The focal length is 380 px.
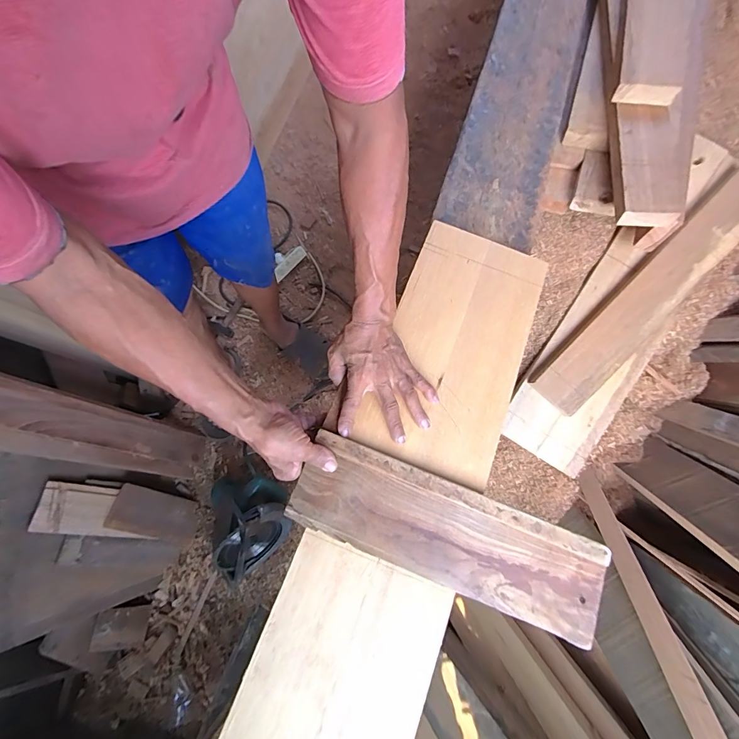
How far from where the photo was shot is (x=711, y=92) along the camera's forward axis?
3.158ft

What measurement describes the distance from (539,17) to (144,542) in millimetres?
1547

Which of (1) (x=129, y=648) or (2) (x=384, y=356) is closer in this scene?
(2) (x=384, y=356)

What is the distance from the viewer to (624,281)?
2.695 ft

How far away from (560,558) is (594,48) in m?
1.049

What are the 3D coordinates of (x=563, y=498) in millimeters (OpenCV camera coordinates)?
(434, 287, 843)

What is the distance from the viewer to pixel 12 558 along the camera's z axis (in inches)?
32.36

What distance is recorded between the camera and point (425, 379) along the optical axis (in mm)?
534

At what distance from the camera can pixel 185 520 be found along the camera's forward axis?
3.362 ft

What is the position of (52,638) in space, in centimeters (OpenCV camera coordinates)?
(-75.9, 64.5, 90.5)

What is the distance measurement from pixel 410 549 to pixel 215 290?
1082mm

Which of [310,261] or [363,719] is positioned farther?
[310,261]

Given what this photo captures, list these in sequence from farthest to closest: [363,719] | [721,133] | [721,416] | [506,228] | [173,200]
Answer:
1. [721,133]
2. [721,416]
3. [506,228]
4. [173,200]
5. [363,719]

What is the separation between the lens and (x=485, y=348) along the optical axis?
22.21 inches

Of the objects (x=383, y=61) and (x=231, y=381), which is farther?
(x=231, y=381)

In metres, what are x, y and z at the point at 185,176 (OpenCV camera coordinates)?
(-0.241, -0.252, 0.494)

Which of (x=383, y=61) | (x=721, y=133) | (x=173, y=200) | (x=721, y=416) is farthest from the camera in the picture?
(x=721, y=133)

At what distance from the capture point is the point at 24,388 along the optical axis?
0.708 m

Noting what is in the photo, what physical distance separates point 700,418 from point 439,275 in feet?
2.133

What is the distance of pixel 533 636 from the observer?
2.353 feet

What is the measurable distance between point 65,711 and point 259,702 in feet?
3.247

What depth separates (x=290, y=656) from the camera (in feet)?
1.424

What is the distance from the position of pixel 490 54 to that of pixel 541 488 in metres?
0.935
